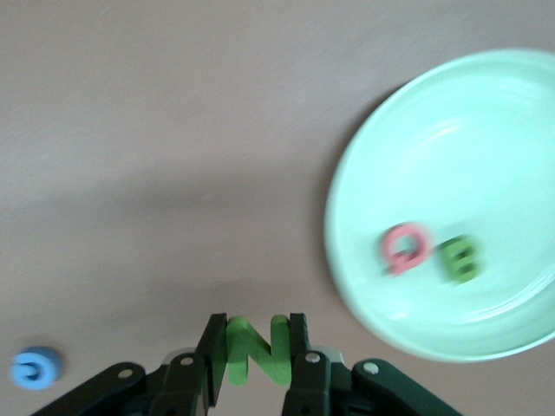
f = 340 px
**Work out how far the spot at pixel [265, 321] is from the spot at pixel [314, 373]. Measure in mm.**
147mm

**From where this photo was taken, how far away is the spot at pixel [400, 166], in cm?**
22.4cm

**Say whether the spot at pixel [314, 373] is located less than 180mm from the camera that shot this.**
Yes

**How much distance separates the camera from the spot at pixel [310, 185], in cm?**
22.9cm

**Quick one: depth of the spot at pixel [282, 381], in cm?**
14.9cm

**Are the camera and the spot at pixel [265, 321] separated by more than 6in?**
Yes

